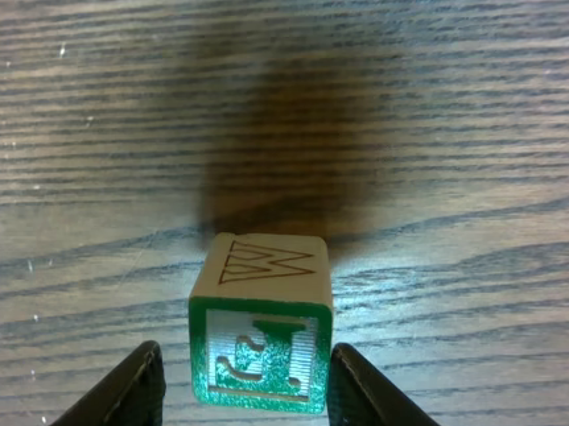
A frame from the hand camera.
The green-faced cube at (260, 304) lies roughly 0.018 m from the fingertips.
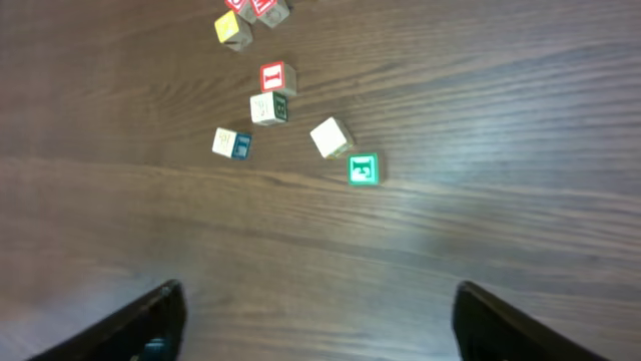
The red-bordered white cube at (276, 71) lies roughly 0.304 m from the fingertips.
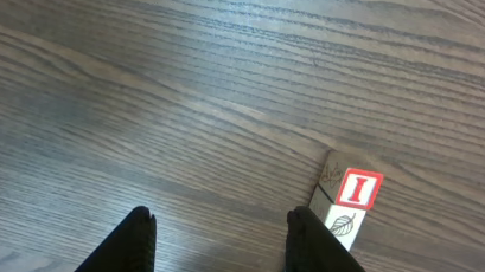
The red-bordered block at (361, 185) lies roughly 0.212 m from the fingertips.
